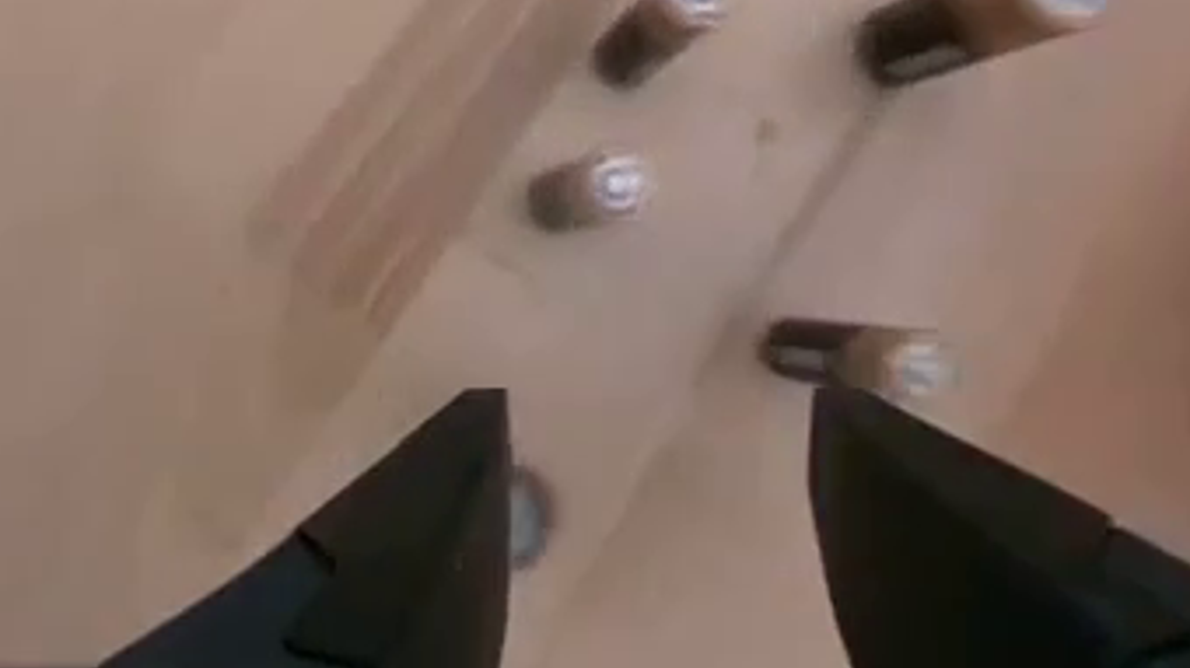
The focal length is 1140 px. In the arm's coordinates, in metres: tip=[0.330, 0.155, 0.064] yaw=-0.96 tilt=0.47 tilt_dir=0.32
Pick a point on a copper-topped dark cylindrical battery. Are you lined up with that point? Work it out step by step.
Copper-topped dark cylindrical battery: at (1016, 1)
Going straight down, the gripper lands at: (560, 400)
Offset right in the picture ≈ 0.051 m
Offset up in the picture ≈ 0.052 m
Picture right, in the arm's axes = (cos(yaw), sin(yaw)) = (cos(-0.96), sin(-0.96)) = (0.574, -0.819)
Picture up, in the arm's axes = (-sin(yaw), cos(yaw)) = (0.819, 0.574)
Move = offset right · picture right + offset up · picture up = 0.051 · (0.574, -0.819) + 0.052 · (0.819, 0.574) = (0.072, -0.012) m
New position = tip + move = (0.330, 0.155) + (0.072, -0.012) = (0.402, 0.143) m
Distance to move = √(0.072² + (-0.012)²) = 0.073 m
Lined up (within 0.02 m)? 0.073 ≥ 0.02, so no
